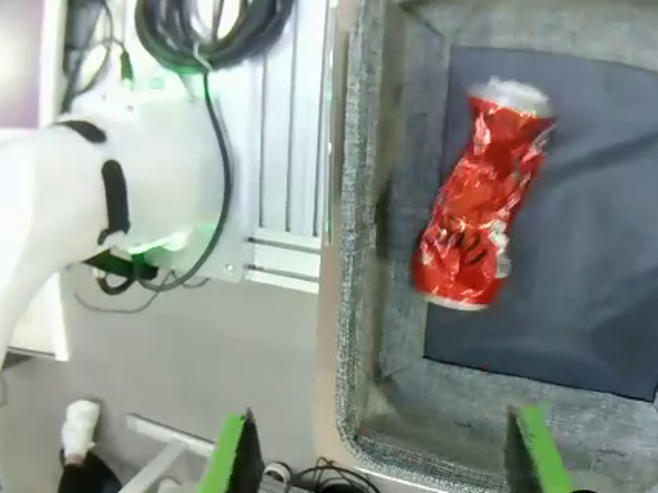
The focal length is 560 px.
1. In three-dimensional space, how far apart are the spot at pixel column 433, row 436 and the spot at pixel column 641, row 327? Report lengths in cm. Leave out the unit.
14.9
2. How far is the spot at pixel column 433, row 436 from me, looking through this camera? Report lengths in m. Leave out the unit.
0.336
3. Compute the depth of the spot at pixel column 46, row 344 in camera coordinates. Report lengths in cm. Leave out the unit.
64.8
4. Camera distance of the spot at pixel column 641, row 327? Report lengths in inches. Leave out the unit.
11.8
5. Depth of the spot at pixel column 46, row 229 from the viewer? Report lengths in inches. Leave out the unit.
14.0
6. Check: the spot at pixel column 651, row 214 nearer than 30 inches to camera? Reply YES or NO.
YES.
